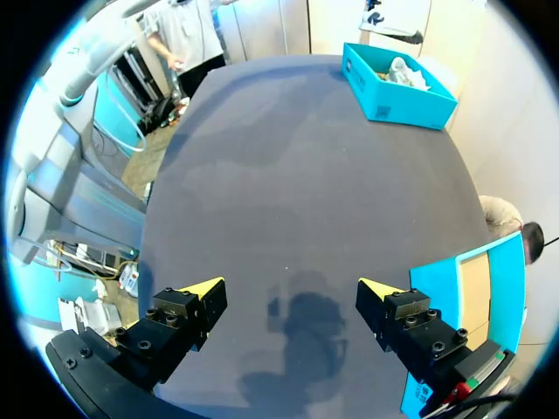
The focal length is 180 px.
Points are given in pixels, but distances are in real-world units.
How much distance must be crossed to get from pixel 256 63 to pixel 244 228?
0.83 metres

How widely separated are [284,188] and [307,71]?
572 mm

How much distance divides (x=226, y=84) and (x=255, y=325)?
0.84m

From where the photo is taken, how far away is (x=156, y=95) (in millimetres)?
1705

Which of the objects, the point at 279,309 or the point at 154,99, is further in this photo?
the point at 154,99

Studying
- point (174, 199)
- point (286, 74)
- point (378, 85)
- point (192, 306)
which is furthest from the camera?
point (286, 74)

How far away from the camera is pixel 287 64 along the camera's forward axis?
62.6 cm

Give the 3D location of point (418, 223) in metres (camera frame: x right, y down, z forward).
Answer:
(0.277, 0.020, 0.333)

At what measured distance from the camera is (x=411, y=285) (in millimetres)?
286

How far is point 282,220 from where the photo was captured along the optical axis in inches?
14.30

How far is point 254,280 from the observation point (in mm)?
325

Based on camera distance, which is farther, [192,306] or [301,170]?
[301,170]

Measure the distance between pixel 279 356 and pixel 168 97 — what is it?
9.907 ft

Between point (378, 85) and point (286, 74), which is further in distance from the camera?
point (286, 74)

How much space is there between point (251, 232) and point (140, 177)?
79.68 inches

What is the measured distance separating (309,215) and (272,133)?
250 millimetres

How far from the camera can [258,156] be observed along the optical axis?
16.79 inches

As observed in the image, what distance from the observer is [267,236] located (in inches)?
13.95

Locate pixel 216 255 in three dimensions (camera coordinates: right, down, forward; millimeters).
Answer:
(-155, 83, 347)

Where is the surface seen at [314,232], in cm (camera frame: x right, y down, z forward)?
(4.3, 3.4, 34.9)

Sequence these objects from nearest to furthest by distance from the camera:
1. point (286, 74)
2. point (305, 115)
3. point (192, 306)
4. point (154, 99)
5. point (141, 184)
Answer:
point (192, 306)
point (305, 115)
point (286, 74)
point (141, 184)
point (154, 99)

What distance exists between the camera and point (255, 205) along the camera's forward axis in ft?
1.25

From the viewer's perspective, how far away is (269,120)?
47.4 cm
